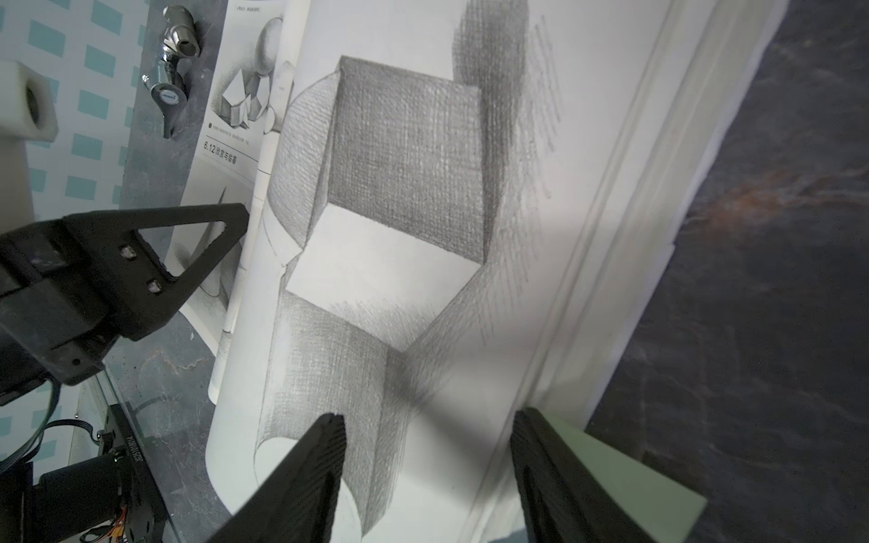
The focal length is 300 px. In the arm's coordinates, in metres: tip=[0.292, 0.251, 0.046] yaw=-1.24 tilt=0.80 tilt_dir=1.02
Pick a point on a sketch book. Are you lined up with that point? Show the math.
Sketch book: at (499, 140)
Going straight down, the gripper lands at: (464, 414)
Gap right in the image: about 0.022 m
Gap up in the image: about 0.089 m
Image right, in the arm's axes = (cos(yaw), sin(yaw)) = (cos(-1.24), sin(-1.24)) = (0.325, -0.946)
Image up, in the arm's axes = (-sin(yaw), cos(yaw)) = (0.946, 0.325)
Move = gap right * image right + gap up * image up = 0.022 * (0.325, -0.946) + 0.089 * (0.946, 0.325) = (0.091, 0.008) m
Goal = tip + move = (0.292, 0.251) + (0.091, 0.008) = (0.383, 0.259) m
Length of the move = sqrt(0.091^2 + 0.008^2) = 0.091 m
Lined up (within 0.02 m)? 0.091 >= 0.02, so no
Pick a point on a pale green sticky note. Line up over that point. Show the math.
Pale green sticky note: at (665, 507)
Going straight down, the gripper lands at: (464, 414)
Gap right in the image: about 0.060 m
Gap up in the image: about -0.017 m
Image right, in the arm's axes = (cos(yaw), sin(yaw)) = (cos(-1.24), sin(-1.24)) = (0.325, -0.946)
Image up, in the arm's axes = (-sin(yaw), cos(yaw)) = (0.946, 0.325)
Move = gap right * image right + gap up * image up = 0.060 * (0.325, -0.946) + (-0.017) * (0.946, 0.325) = (0.003, -0.062) m
Goal = tip + move = (0.292, 0.251) + (0.003, -0.062) = (0.295, 0.189) m
Length of the move = sqrt(0.003^2 + (-0.062)^2) = 0.062 m
Lined up already (within 0.02 m)? 0.062 >= 0.02, so no
